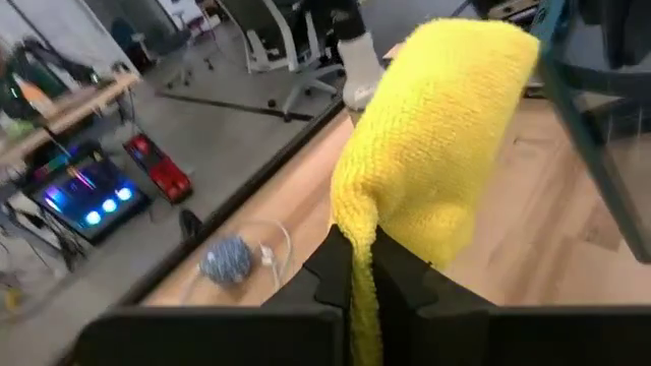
How far is the point at (454, 265) from where the picture was taken? Answer in centimetres. Somewhere near 34.9 cm.
camera to the point at (253, 105) longer than camera to the cloth at pixel (362, 253)? Yes.
I want to know how far the point at (102, 95) is from the camera. Answer in centimetres. I'd estimate 186.2 cm.
If you stretched a string from the point at (432, 125) straight to the cloth at pixel (362, 253), how long would it be? Answer in centimetres. I get 4.6 cm.
